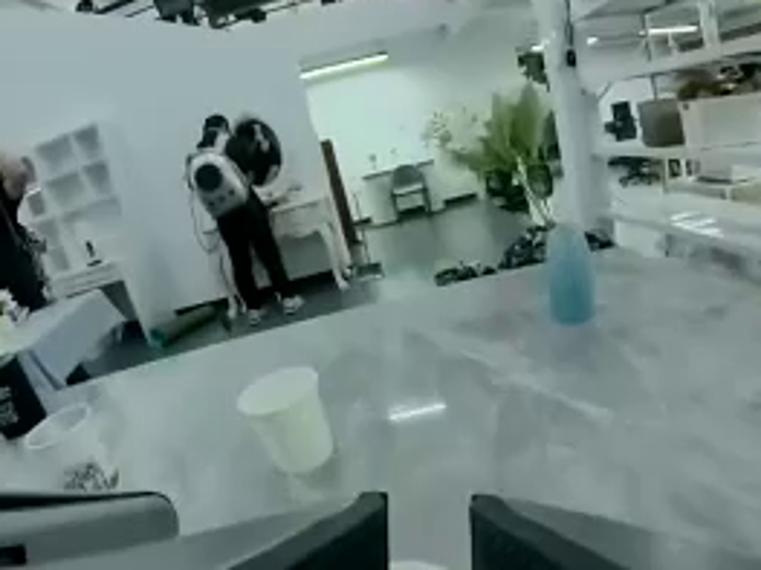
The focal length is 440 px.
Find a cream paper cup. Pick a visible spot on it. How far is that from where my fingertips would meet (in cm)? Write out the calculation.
Where the fingertips would meet: at (394, 492), depth ≈ 10.7 cm
Cream paper cup: at (287, 418), depth ≈ 33.4 cm
Ahead = object depth - fingertip depth = 33.4 - 10.7 = 22.7 cm
Right of the fingertips ≈ -10.0 cm
Down from the fingertips ≈ 5.2 cm
Distance = √(ahead² + right² + down²) = √(22.7² + (-10.0)² + 5.2²) = 25.3 cm
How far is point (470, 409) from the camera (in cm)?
40.2
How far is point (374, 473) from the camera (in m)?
0.34
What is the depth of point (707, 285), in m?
0.52
